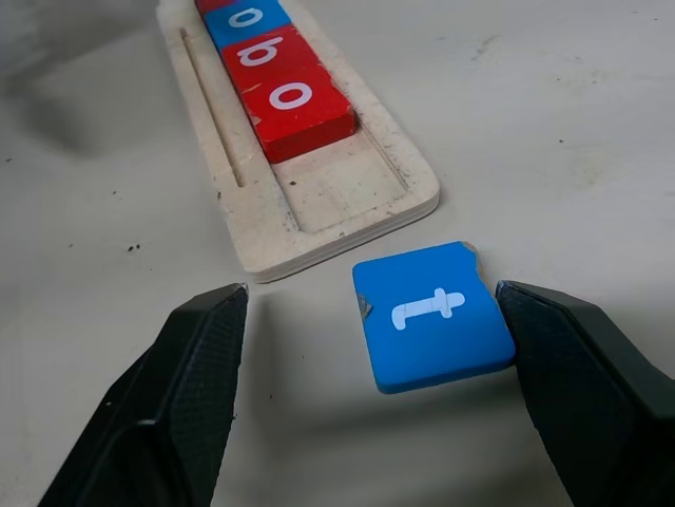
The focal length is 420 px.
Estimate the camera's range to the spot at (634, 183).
The depth is 112 mm.
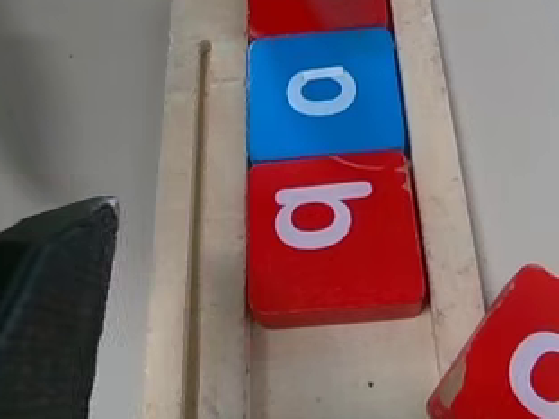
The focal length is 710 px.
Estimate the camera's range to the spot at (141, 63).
The depth is 166 mm.
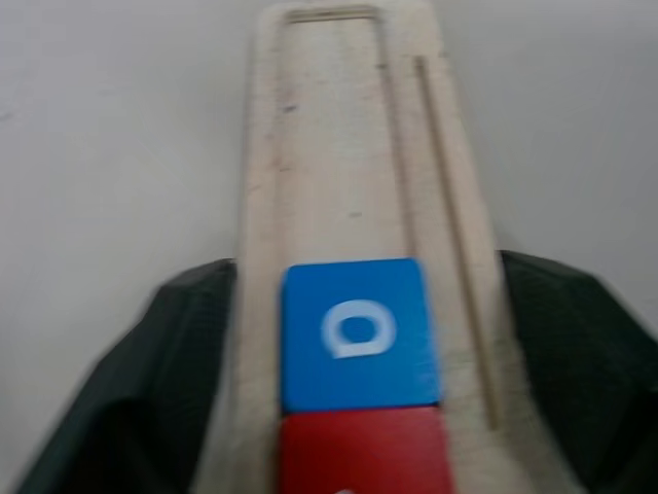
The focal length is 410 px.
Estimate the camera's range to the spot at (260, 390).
The depth is 84 mm.
